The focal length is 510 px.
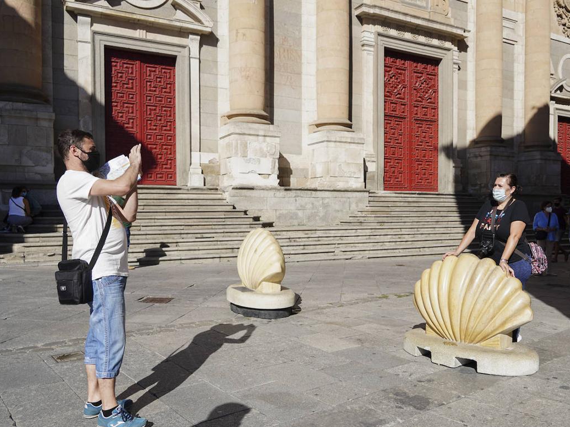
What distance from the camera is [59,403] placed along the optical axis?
337cm

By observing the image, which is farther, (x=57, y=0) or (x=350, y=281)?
(x=57, y=0)

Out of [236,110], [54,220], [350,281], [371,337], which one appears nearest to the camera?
[371,337]

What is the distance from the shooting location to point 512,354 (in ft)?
12.9

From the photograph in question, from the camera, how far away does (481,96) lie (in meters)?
19.6

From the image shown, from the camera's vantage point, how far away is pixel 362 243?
12986mm

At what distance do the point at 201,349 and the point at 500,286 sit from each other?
103 inches

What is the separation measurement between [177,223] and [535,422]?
32.2 ft

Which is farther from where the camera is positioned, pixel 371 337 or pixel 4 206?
pixel 4 206

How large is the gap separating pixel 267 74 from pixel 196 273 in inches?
331

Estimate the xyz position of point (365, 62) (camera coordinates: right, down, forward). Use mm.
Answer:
(2737, -5137, 17395)

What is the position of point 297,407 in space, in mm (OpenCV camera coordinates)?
(79, 1250, 3312)

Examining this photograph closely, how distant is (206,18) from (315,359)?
12.8m

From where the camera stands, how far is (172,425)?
308 centimetres

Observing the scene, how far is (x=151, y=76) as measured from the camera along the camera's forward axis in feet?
49.2

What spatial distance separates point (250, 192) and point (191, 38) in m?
5.00

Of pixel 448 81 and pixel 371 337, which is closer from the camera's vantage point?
pixel 371 337

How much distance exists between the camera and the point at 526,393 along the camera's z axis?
3.55 m

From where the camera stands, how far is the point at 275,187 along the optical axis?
45.6ft

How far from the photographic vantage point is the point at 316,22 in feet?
53.0

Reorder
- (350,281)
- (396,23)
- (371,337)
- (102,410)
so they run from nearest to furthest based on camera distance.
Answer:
(102,410), (371,337), (350,281), (396,23)

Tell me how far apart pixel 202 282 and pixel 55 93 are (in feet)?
26.7

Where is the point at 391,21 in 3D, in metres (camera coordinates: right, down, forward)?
(3.68, -6.62, 17.65)
